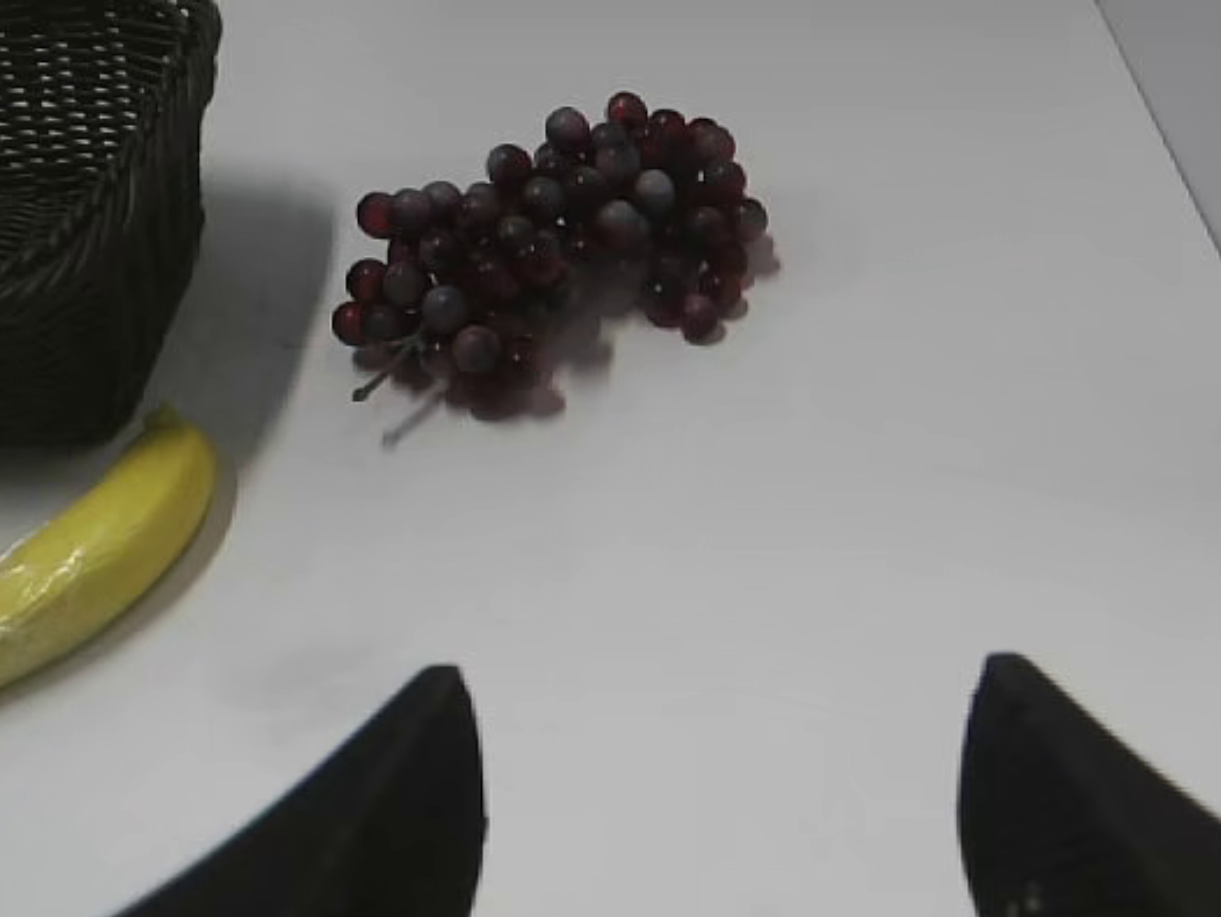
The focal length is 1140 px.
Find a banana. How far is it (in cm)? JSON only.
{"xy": [87, 560], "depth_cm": 35.6}
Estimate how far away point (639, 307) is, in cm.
48.1
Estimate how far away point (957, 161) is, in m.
0.555
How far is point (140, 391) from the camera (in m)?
0.436
